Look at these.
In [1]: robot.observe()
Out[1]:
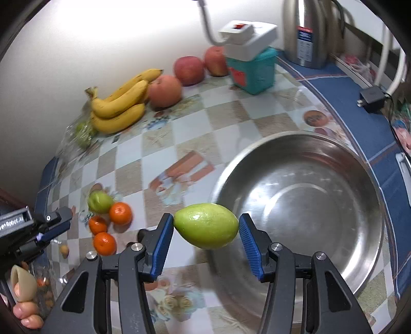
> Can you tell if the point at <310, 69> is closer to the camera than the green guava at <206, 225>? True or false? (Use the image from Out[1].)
false
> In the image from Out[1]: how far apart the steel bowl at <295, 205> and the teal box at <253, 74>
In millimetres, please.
approx 218 mm
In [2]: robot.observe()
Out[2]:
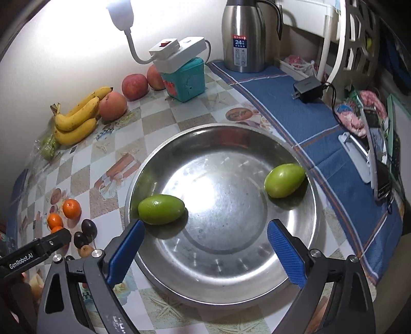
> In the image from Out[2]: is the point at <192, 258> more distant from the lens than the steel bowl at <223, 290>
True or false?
true
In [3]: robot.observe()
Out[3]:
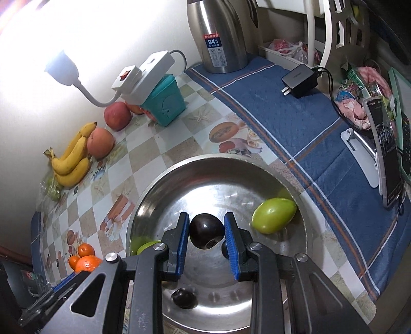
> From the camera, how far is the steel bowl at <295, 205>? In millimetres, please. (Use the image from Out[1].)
It's roughly 170 mm from the lens.
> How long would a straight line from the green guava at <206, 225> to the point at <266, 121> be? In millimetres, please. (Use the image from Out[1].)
Approximately 195 mm.
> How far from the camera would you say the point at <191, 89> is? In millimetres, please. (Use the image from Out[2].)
296 mm, roughly.
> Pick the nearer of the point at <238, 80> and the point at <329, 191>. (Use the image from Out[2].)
Looks like the point at <329, 191>.
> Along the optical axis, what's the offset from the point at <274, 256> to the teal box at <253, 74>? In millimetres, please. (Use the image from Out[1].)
The gap is 153 mm.
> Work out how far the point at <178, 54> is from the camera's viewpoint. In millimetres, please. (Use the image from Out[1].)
313 mm, roughly.
